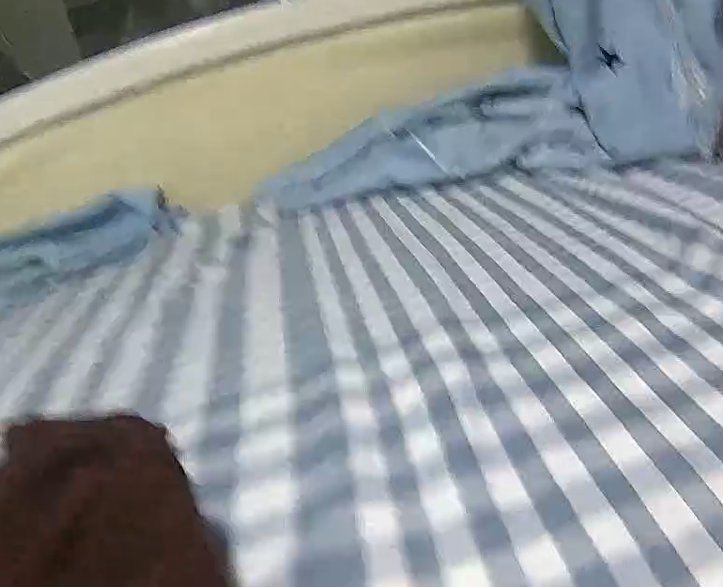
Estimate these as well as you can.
What depth does the camera see pixel <92, 574> at? Approximately 27.5 cm.
What depth does the camera see pixel <153, 141> at? Approximately 109.1 cm.
What depth does the camera see pixel <423, 300> at? Approximately 53.7 cm.
What depth does the camera see pixel <97, 180> at? Approximately 109.1 cm.
What depth does the camera see pixel <78, 38> at? Approximately 113.3 cm.
What depth does the camera see pixel <316, 390> at? Approximately 44.0 cm.
What's the z-distance of pixel <134, 527> from the camera? Approximately 28.8 cm.
